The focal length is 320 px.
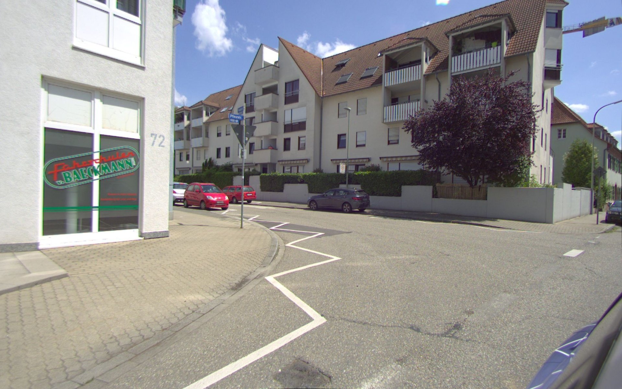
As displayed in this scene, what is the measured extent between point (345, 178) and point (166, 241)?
56.9ft

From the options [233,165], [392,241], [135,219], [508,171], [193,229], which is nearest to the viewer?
[135,219]

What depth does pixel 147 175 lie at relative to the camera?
7.92m

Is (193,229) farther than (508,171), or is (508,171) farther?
(508,171)

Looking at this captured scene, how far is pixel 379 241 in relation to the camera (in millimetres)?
9082

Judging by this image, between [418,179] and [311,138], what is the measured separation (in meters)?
12.2

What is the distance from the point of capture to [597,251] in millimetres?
8164

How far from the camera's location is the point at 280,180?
28.2 m

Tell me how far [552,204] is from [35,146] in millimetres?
19731

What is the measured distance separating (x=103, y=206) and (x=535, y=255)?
9948mm

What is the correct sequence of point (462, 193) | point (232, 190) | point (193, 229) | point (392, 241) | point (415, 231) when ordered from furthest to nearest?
point (232, 190), point (462, 193), point (415, 231), point (193, 229), point (392, 241)

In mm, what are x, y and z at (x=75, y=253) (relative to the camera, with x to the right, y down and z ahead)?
(-4439, 1149, 6174)

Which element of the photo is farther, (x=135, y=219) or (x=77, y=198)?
(x=135, y=219)

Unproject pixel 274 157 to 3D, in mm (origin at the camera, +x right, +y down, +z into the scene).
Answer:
(-3219, -3290, 32484)

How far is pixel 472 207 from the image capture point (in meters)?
18.1

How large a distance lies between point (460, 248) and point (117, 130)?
28.9 ft

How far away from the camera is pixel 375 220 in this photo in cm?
1471

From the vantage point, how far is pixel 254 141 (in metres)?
35.1

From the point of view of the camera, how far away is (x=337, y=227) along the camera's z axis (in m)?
11.9

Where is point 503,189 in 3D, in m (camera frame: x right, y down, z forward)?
(10.44, -0.05, 17.07)

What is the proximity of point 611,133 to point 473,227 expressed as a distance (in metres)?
43.2

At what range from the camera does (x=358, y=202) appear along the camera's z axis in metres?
18.8
